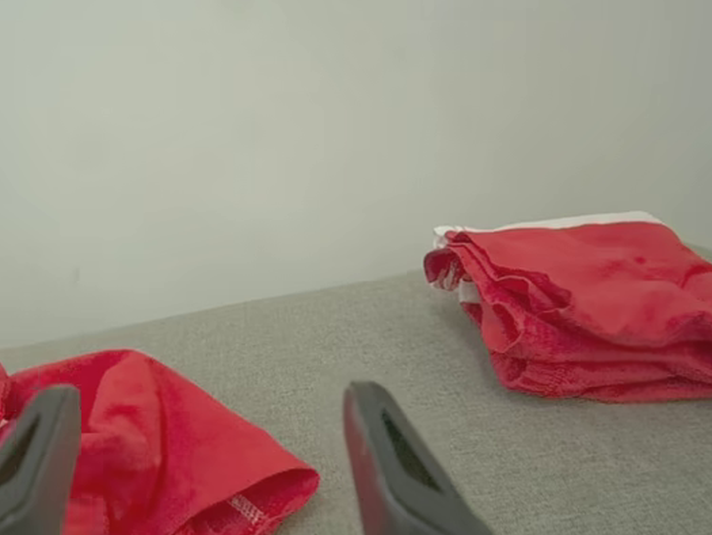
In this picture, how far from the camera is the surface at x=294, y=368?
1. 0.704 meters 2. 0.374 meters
2
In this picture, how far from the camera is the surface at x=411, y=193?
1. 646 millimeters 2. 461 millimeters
1
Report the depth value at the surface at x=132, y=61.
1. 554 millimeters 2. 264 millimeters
1
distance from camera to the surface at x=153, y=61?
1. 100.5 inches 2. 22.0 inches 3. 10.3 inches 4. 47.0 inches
2
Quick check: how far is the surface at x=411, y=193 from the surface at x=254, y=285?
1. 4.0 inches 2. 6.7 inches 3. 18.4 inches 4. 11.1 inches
2
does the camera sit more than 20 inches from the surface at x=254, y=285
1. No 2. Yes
2
